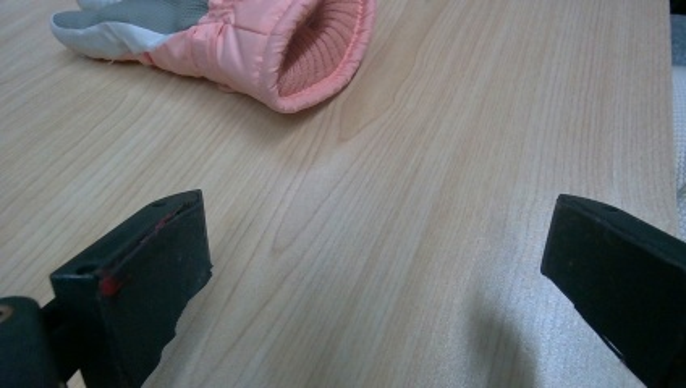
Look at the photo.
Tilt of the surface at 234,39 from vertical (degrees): 45
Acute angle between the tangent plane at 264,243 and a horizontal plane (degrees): 0
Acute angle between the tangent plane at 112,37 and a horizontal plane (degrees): 70
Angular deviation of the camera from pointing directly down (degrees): 35
